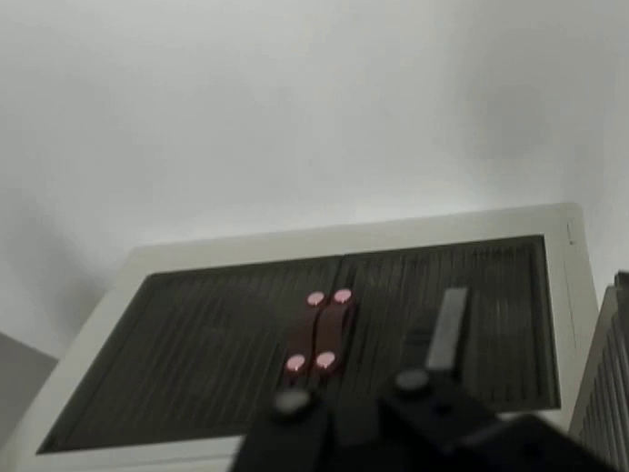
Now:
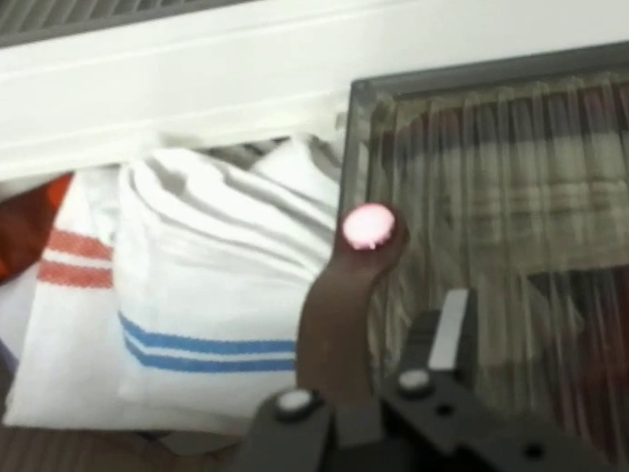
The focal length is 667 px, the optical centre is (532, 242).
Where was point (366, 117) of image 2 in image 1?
out of view
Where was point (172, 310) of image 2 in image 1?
out of view
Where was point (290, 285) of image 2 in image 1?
out of view
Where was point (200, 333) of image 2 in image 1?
out of view
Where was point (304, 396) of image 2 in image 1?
on the gripper
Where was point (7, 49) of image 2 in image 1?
[82, 449]
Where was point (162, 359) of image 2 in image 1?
out of view
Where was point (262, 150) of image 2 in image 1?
out of view
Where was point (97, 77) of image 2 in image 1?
out of view
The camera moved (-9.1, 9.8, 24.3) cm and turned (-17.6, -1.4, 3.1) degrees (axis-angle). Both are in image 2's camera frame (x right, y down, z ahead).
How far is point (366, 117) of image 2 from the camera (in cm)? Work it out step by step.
Match in image 1: out of view, so can't triangulate
Depth ≈ 22.8 cm
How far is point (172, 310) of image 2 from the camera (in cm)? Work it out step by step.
Match in image 1: out of view, so can't triangulate
Depth ≈ 25.8 cm
